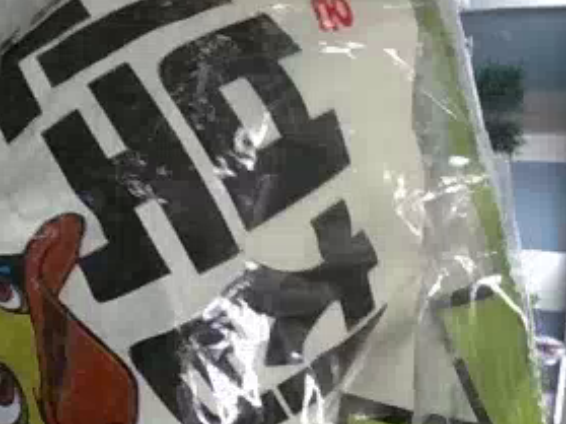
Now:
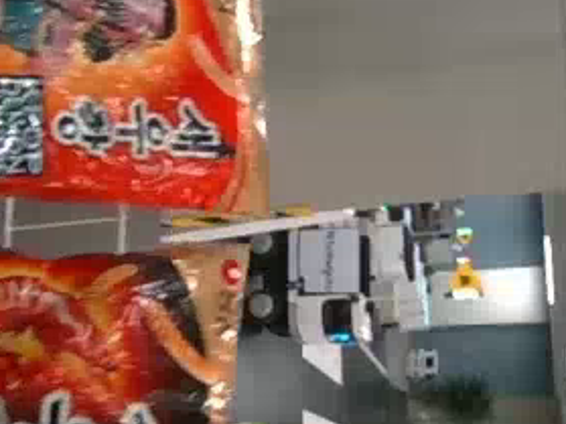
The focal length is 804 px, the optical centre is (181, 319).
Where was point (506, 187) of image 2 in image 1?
out of view
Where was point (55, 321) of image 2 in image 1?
out of view
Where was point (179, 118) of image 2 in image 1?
out of view
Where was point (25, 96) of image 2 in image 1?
out of view
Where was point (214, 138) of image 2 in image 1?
out of view
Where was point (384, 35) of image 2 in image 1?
out of view
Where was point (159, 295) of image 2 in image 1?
out of view
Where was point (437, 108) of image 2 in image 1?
out of view
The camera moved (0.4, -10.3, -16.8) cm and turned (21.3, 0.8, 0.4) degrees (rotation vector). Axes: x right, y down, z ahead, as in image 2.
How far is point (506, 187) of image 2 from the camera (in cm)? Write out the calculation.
Match in image 1: out of view, so can't triangulate
Depth: about 198.2 cm
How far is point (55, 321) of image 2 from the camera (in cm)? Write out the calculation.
Match in image 1: out of view, so can't triangulate
Depth: about 37.8 cm
